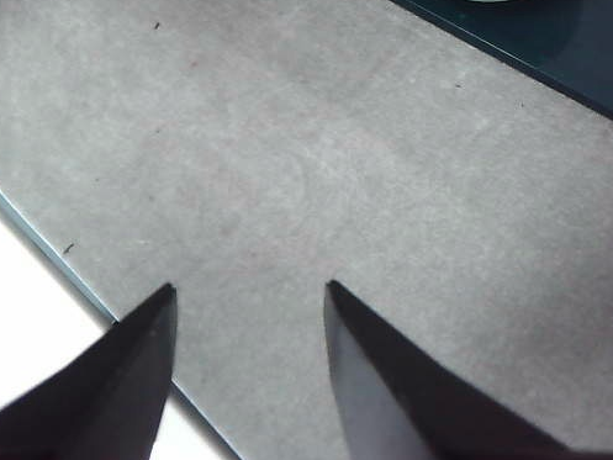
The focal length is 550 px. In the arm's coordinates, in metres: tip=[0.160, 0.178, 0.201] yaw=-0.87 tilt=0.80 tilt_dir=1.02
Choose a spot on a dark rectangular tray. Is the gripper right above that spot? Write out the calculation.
Dark rectangular tray: at (565, 33)
Where the gripper would land: (356, 352)
Error right in the image ≈ 0.122 m
Error up in the image ≈ 0.161 m
Image right, in the arm's axes = (cos(yaw), sin(yaw)) = (cos(-0.87), sin(-0.87)) = (0.645, -0.764)
Image up, in the arm's axes = (-sin(yaw), cos(yaw)) = (0.764, 0.645)
Move = error right * image right + error up * image up = 0.122 * (0.645, -0.764) + 0.161 * (0.764, 0.645) = (0.202, 0.011) m
Goal = tip + move = (0.160, 0.178) + (0.202, 0.011) = (0.362, 0.189) m
Length of the move = sqrt(0.202^2 + 0.011^2) = 0.202 m
Lined up (within 0.02 m)? 0.202 >= 0.02, so no
